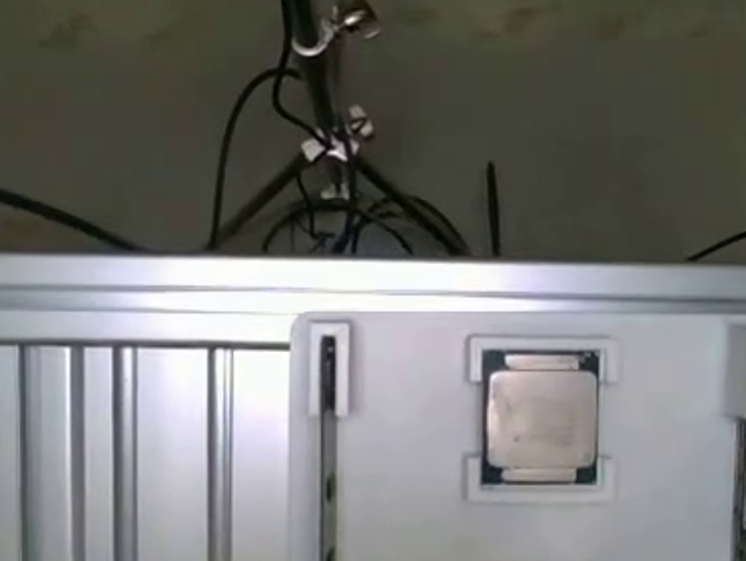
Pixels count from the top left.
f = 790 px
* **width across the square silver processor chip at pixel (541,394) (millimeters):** 43
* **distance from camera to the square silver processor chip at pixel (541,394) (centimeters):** 30
